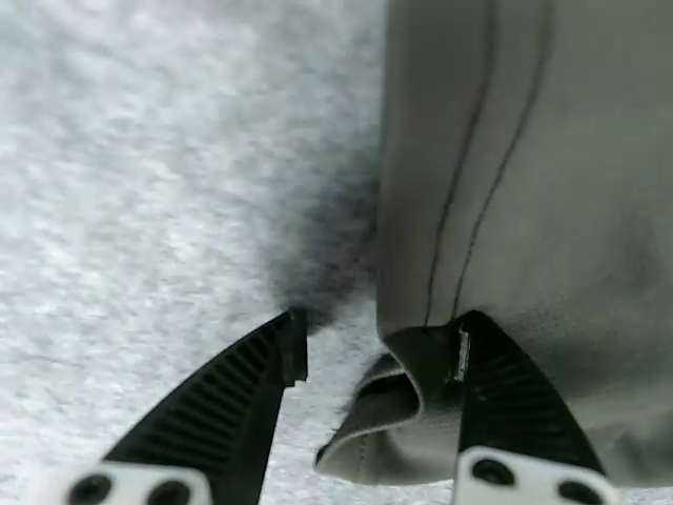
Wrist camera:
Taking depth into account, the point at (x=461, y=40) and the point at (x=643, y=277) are 3 inches apart.
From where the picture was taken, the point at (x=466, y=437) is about 3 inches away.
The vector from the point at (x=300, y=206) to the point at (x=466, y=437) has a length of 2 inches.
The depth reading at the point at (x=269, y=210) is 4 inches.
